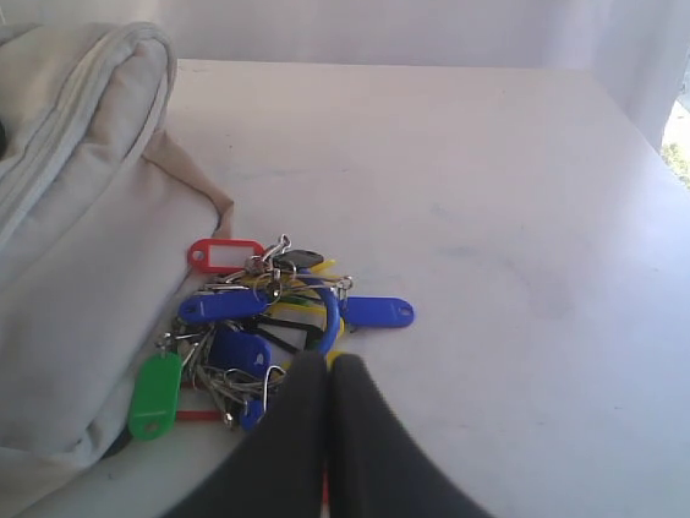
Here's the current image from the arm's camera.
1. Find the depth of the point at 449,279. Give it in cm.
approx. 40.1 cm
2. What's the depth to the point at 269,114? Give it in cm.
approx. 59.3 cm
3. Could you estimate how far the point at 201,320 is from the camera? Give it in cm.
approx. 32.8 cm
